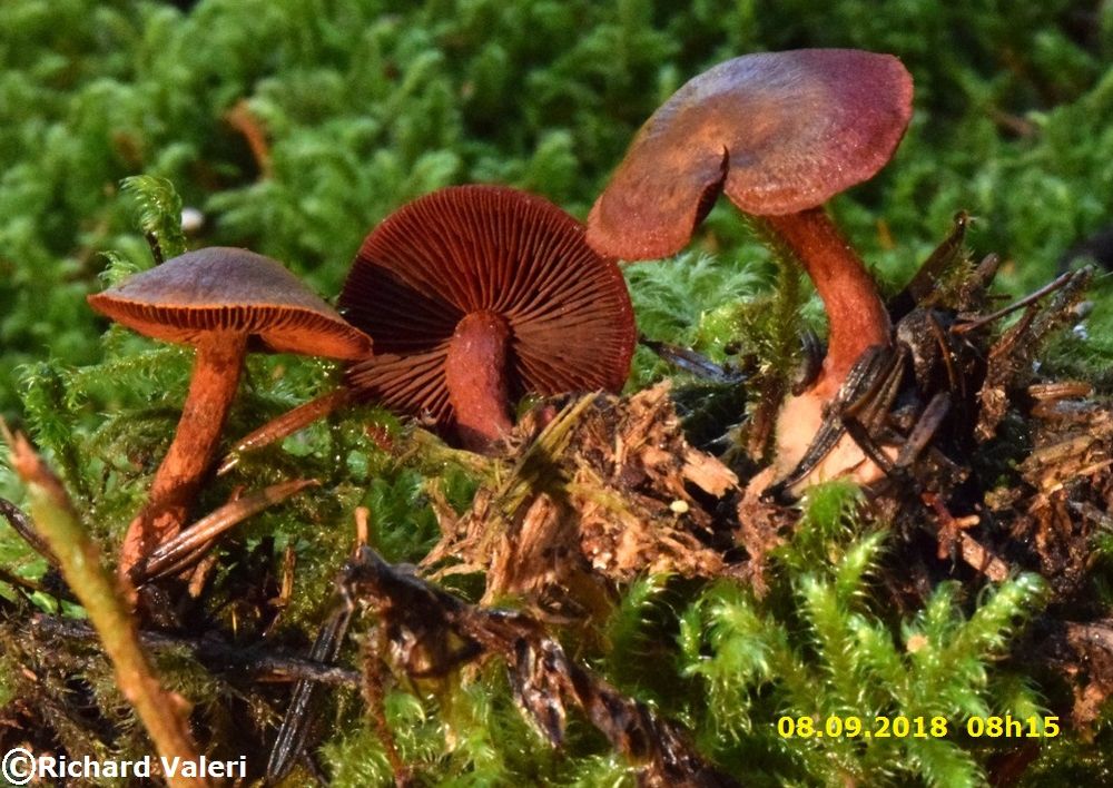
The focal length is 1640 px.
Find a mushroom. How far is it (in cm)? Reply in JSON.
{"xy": [770, 179], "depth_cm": 17.5}
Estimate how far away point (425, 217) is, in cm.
20.9
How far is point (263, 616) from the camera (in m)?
0.19
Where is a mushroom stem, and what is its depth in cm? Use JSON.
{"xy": [187, 447], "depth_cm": 19.6}
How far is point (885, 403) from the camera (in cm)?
18.8
